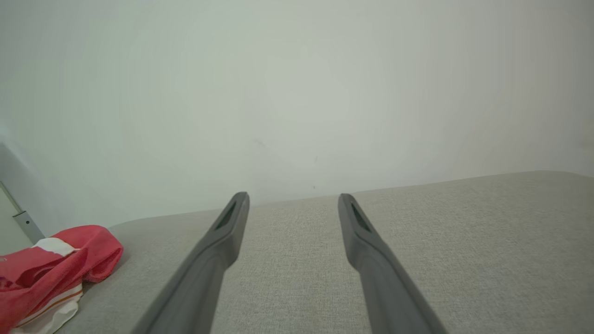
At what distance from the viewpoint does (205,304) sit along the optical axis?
64 millimetres

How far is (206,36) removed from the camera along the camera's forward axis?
1.853ft

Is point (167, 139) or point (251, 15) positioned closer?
point (251, 15)

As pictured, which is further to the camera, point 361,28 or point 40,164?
point 40,164

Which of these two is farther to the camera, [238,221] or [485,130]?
[485,130]

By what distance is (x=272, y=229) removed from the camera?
1.135ft

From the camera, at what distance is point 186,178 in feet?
2.398

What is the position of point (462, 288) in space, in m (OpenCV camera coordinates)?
(0.150, 0.108, 0.196)

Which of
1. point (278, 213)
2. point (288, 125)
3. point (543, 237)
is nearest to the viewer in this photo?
point (543, 237)

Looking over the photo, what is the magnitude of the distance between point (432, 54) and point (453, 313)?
1.691 ft

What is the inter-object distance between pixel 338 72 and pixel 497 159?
452 mm

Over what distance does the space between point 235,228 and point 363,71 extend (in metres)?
0.544

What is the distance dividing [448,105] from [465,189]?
27.4 cm

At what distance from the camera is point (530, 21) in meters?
0.431

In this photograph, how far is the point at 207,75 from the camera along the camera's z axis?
0.600 metres

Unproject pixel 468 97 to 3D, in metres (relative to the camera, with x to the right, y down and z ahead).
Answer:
(0.406, -0.162, 0.516)

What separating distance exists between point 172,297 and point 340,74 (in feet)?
1.859

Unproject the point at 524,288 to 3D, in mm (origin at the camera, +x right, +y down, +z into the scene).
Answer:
(197, 105, 183)

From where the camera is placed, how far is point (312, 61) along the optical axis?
54.3 centimetres

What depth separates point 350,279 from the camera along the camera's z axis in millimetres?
229

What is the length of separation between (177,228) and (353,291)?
0.341 m

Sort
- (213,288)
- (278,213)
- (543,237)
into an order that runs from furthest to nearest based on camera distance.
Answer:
(278,213)
(543,237)
(213,288)

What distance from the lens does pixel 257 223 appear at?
1.227 feet
